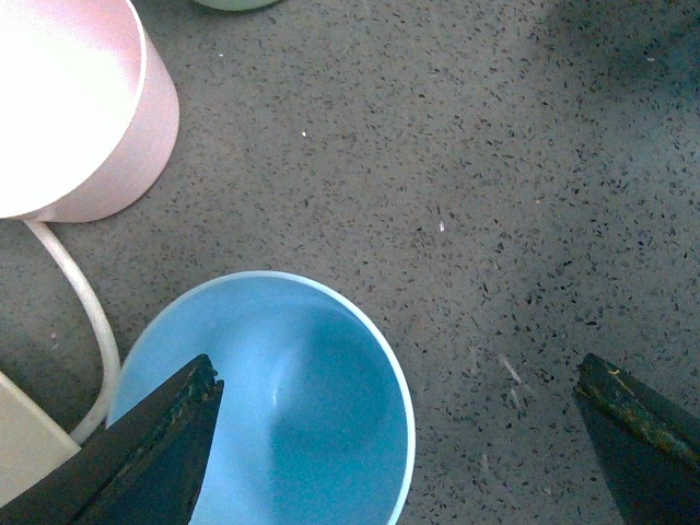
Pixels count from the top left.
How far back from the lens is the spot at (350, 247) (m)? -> About 0.194 meters.
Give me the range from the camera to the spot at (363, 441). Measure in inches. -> The spot at (363, 441) sits about 6.9 inches away.
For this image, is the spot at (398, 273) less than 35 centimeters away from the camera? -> yes
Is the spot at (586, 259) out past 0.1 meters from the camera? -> yes
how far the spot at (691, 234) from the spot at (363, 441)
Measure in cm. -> About 15.3 centimeters apart.
